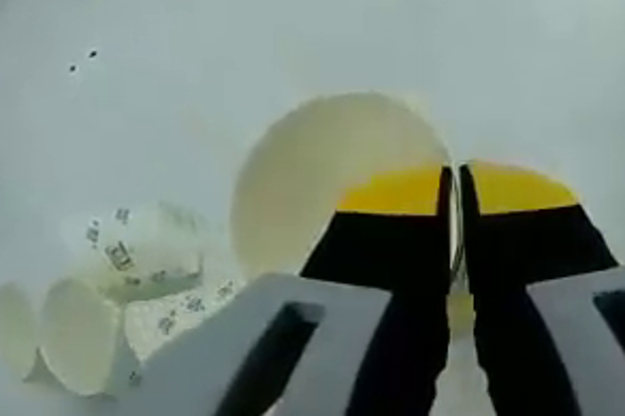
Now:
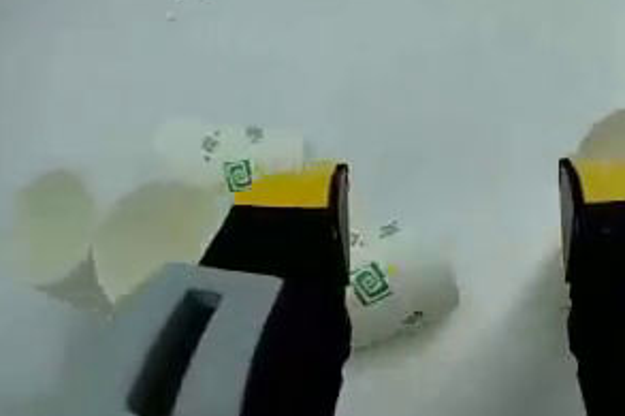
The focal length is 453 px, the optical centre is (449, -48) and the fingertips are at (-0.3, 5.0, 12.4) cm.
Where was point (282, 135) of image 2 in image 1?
[144, 209]
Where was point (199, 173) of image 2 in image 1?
[95, 260]
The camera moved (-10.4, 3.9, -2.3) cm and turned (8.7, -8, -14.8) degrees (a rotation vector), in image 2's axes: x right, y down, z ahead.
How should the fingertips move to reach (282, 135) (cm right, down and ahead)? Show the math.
In image 1: (144, 209)
Lens distortion: too large to triangulate
Depth ≈ 22.3 cm
Right of the camera ≈ -9.2 cm
Down from the camera ≈ 10.1 cm
From the fingertips = (right, down, depth) - fingertips = (-9.2, 10.1, 22.3) - (-0.3, 5.0, 12.4) = (-8.9, 5.1, 9.9) cm
Between the fingers? no
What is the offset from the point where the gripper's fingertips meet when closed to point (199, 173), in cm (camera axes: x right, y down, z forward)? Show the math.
In image 1: (95, 260)
Lens distortion: too large to triangulate
Depth ≈ 18.9 cm
Right of the camera ≈ -13.1 cm
Down from the camera ≈ 11.6 cm
From the fingertips = (right, down, depth) - fingertips = (-13.1, 11.6, 18.9) - (-0.3, 5.0, 12.4) = (-12.8, 6.6, 6.5) cm
Between the fingers? no
